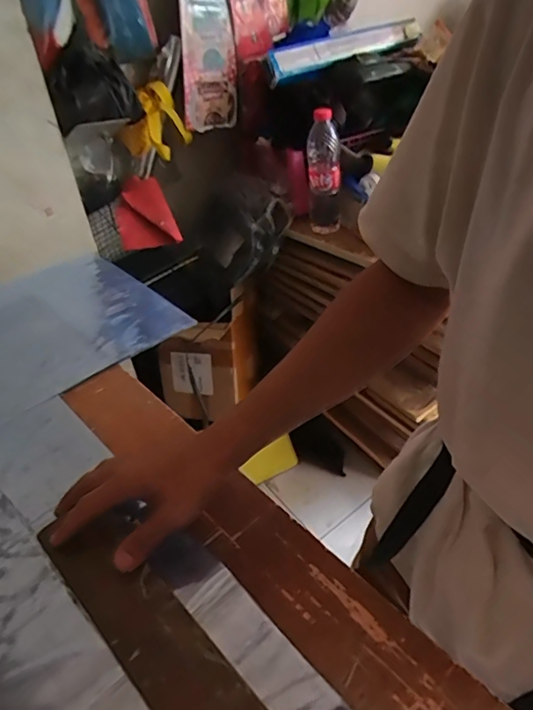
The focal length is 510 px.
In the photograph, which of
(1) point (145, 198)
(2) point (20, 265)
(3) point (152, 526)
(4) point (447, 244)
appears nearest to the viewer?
(4) point (447, 244)

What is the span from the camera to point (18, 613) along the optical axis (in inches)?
15.65

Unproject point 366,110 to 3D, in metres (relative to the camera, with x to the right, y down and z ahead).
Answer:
(0.214, -0.525, 1.089)

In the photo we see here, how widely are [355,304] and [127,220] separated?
28.41 inches

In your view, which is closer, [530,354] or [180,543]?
[530,354]

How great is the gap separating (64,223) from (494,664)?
93.9 centimetres

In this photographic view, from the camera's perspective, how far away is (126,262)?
1.224 meters

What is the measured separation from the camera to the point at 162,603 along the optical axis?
1.263ft

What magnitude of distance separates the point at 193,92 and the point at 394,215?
864 mm

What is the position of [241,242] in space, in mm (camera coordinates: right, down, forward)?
(-56, -250, 1130)

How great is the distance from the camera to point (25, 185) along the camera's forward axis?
34.36 inches

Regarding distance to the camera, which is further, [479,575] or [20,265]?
[20,265]

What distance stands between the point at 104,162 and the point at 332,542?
3.733 feet

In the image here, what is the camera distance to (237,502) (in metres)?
0.472

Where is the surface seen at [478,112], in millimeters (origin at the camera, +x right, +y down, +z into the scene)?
(122, -140, 293)

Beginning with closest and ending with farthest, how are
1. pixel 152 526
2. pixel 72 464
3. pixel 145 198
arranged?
pixel 152 526, pixel 72 464, pixel 145 198

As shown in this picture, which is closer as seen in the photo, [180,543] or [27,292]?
[180,543]

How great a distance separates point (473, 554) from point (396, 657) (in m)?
0.102

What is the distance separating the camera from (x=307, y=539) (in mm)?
448

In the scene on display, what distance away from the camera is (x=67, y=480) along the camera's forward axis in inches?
19.50

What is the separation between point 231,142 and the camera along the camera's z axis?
47.49 inches

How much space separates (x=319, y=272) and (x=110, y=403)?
0.591 m

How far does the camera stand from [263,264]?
3.600ft
